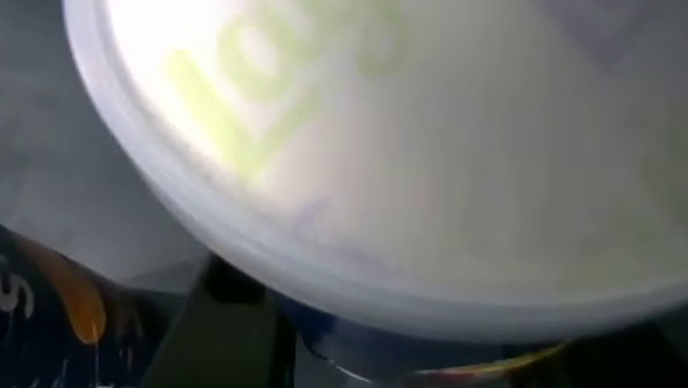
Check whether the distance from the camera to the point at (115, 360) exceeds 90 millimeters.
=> Yes
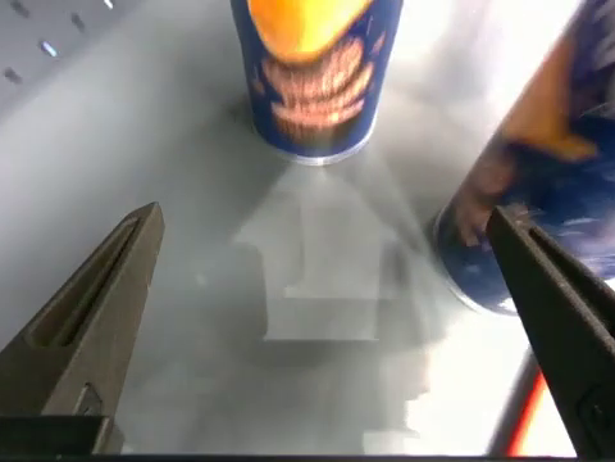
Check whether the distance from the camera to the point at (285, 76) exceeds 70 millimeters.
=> Yes
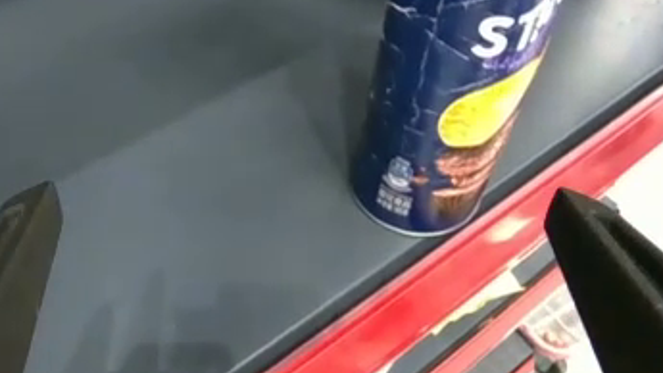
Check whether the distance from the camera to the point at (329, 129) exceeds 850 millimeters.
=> No
